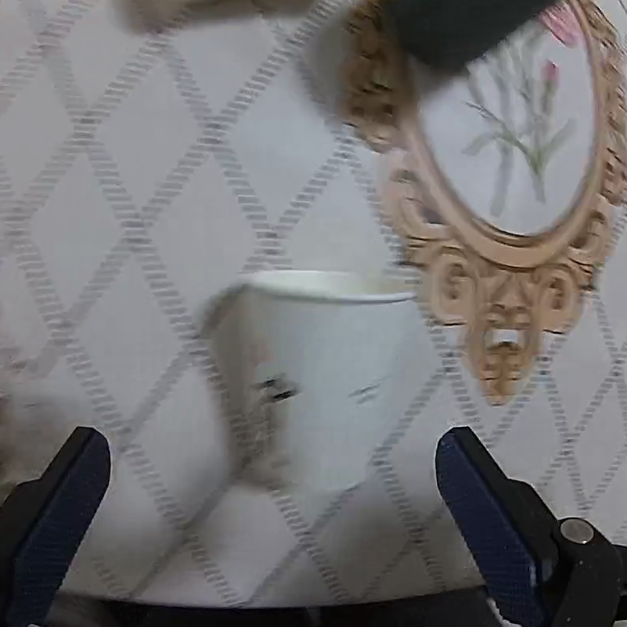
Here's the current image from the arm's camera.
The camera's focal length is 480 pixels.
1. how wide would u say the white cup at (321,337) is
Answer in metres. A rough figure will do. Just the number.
0.06
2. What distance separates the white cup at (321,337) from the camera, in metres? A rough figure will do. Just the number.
0.18
